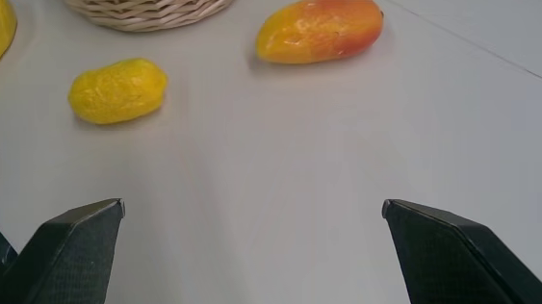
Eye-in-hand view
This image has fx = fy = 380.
If the lemon at column 116, row 91 and the mango at column 319, row 29 traded places in a tray, with the mango at column 319, row 29 moving to where the lemon at column 116, row 91 is, which way in the image would the mango at column 319, row 29 move, left or right?
left
To centre the lemon at column 116, row 91, which direction would be counterproductive to pan, right or left?
right
